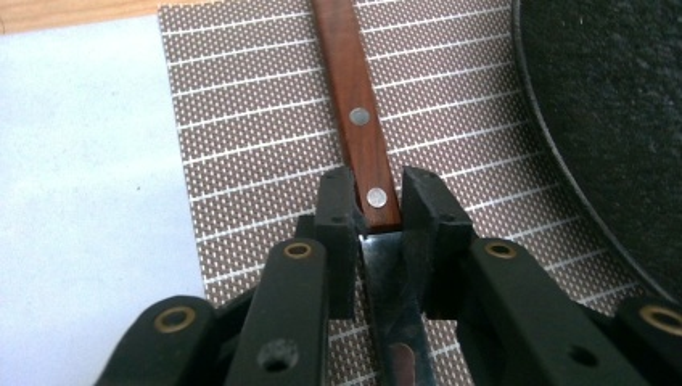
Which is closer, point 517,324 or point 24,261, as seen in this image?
point 517,324

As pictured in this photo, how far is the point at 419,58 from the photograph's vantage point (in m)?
0.134

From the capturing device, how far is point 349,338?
0.324ft

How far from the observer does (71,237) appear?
0.337 ft

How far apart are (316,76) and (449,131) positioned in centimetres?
5.2

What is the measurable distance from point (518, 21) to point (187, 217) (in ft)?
0.403

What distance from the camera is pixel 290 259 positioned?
7.0 centimetres

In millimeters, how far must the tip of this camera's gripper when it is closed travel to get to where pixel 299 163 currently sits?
27

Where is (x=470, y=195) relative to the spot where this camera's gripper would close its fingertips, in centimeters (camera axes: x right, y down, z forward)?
(3.4, -0.1, 0.7)

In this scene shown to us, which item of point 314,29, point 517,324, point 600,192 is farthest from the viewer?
point 314,29

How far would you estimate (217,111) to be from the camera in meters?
0.119

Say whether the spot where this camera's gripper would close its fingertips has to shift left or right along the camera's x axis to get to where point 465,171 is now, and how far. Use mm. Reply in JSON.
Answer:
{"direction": "right", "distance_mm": 33}

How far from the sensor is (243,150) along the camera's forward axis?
0.380ft

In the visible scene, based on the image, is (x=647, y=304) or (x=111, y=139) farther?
(x=111, y=139)

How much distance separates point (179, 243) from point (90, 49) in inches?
3.10

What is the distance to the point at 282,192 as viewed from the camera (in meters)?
0.113

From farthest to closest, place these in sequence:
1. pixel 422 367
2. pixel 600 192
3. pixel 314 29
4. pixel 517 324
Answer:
pixel 314 29, pixel 600 192, pixel 422 367, pixel 517 324

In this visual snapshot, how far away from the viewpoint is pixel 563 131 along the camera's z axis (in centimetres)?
10.8

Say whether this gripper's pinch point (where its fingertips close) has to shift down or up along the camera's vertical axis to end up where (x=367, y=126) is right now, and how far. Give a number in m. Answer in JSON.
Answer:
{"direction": "up", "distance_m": 0.021}

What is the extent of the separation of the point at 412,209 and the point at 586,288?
0.238 feet

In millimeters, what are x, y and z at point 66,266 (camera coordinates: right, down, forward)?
(-79, 21, 100)

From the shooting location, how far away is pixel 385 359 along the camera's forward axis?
0.275 ft

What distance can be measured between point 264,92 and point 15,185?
0.268ft

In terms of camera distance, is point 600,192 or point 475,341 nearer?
point 475,341

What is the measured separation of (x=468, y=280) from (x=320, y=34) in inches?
3.79

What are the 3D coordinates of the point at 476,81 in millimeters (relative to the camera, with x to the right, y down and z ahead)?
(52, -43, 133)

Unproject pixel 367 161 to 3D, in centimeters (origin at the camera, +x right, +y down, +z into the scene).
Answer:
(0.7, -0.9, 9.9)
